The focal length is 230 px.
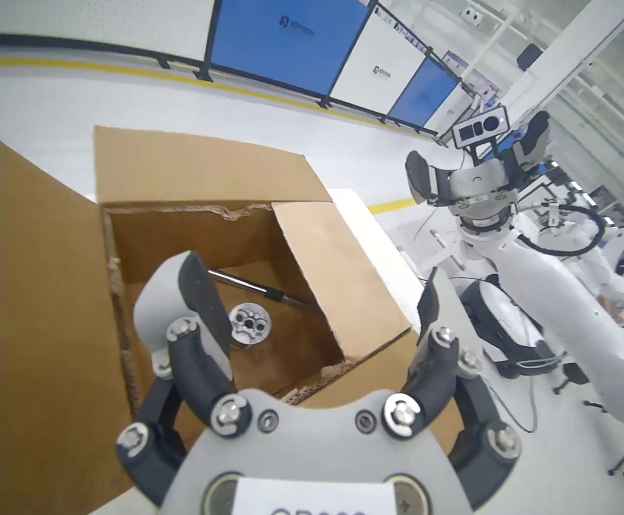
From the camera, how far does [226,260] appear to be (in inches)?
15.40

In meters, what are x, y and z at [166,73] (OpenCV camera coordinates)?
(-1.194, -1.445, 1.724)

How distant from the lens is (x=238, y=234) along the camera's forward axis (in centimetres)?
34.8

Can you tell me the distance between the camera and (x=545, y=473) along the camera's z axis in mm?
1255

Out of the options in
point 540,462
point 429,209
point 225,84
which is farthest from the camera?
point 429,209

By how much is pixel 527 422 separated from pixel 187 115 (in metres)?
3.133

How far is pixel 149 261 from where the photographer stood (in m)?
0.299

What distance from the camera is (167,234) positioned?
0.911 feet

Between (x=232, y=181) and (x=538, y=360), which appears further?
(x=538, y=360)

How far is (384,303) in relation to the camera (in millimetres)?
324

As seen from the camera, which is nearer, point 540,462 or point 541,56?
point 540,462

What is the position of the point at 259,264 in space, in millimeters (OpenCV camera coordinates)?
(-112, 12, 449)

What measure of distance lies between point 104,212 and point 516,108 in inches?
296.71

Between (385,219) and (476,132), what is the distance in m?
1.883

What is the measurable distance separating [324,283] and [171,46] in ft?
7.974

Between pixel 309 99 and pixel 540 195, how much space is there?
2751 mm

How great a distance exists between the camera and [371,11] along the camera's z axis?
2.221 meters

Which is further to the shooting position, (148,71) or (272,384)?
(148,71)

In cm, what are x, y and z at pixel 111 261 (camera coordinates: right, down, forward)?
(-18.2, 0.4, 19.7)

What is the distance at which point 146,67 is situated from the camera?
165.5 cm

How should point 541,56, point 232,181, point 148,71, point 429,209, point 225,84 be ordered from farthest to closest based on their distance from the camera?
1. point 541,56
2. point 429,209
3. point 225,84
4. point 148,71
5. point 232,181

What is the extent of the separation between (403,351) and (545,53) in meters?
7.515

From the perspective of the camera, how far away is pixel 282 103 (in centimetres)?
241.6
